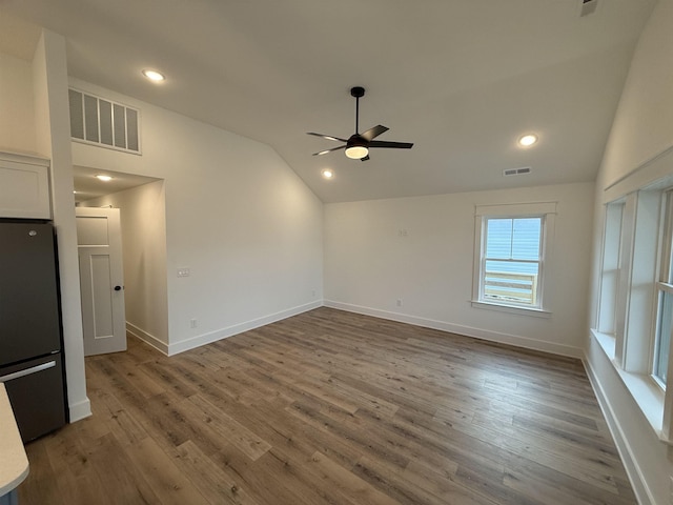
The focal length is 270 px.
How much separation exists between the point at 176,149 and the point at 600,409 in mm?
5564

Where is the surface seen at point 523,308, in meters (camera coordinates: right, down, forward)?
(2.80, 0.84, 4.09)

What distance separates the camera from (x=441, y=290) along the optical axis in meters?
4.84

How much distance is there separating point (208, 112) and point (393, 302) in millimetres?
4381

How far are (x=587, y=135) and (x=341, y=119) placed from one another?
2.84 m

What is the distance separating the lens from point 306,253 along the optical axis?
590 cm

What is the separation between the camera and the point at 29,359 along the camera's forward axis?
2.13m

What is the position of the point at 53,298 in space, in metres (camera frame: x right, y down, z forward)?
(-2.30, 0.37, 2.21)

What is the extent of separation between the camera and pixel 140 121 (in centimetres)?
328

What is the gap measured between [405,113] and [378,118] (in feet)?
1.13

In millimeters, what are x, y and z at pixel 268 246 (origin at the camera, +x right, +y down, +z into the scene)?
(-1239, -106, 4984)

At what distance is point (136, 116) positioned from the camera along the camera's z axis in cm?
325

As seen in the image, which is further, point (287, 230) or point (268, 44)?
point (287, 230)

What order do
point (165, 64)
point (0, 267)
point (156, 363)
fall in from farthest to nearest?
1. point (156, 363)
2. point (165, 64)
3. point (0, 267)

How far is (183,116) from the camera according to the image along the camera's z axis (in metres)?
3.67

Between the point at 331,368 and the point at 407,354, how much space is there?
1.15 meters

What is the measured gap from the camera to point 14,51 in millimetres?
2408

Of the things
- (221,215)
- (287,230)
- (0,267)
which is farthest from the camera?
(287,230)

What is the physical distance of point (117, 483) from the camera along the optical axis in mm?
1828

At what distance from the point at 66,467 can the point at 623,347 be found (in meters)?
4.32

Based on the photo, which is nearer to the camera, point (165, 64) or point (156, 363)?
point (165, 64)

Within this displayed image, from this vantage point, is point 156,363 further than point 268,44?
Yes

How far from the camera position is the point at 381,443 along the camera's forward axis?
2.19 m
